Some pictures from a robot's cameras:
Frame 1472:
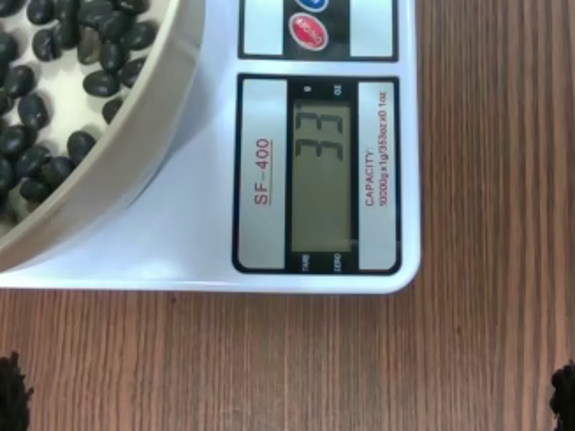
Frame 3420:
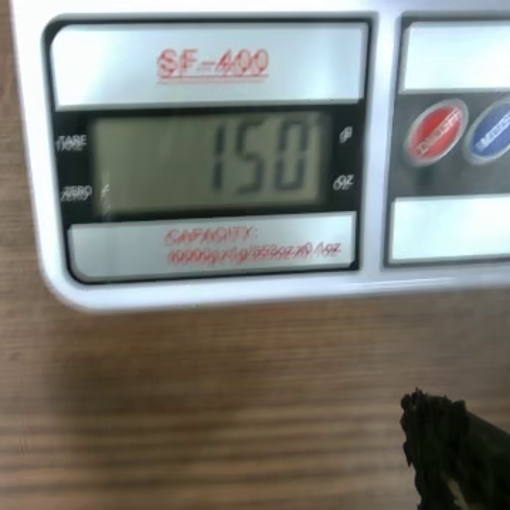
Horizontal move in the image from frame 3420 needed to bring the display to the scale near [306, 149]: right.
